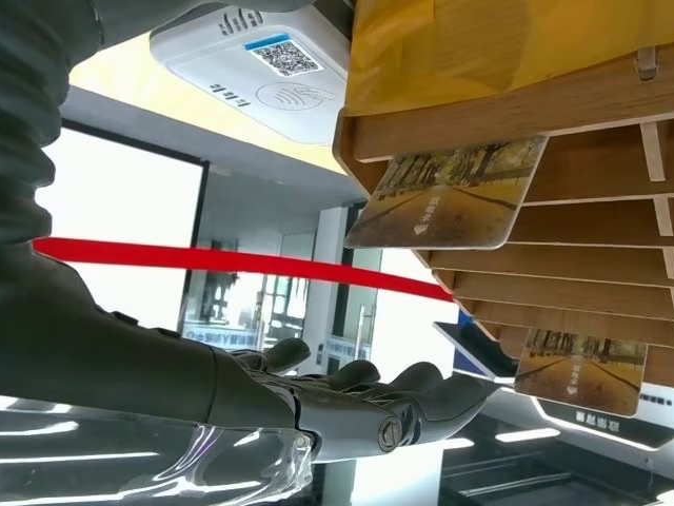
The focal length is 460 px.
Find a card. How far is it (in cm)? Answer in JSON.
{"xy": [578, 369], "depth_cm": 20.7}
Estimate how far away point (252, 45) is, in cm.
17.7
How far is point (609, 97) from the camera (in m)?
0.109
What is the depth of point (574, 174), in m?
0.135
